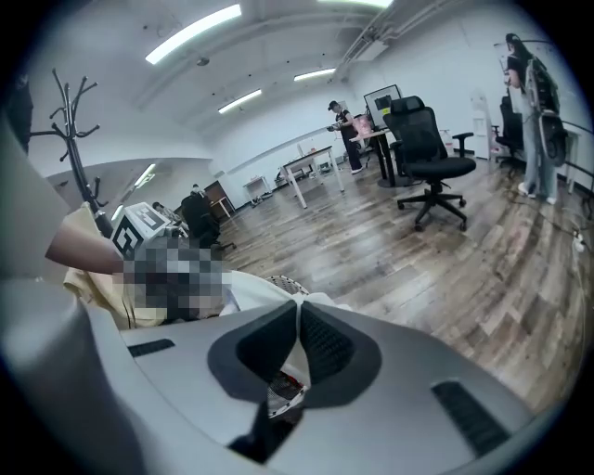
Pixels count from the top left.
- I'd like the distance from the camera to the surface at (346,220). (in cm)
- 143.6 centimetres
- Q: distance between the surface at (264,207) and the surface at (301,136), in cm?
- 298.0 centimetres
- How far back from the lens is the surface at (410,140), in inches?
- 35.3 inches
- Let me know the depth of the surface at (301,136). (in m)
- 4.320 metres
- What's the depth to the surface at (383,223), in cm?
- 113.4 centimetres
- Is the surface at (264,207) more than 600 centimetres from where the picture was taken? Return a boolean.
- False
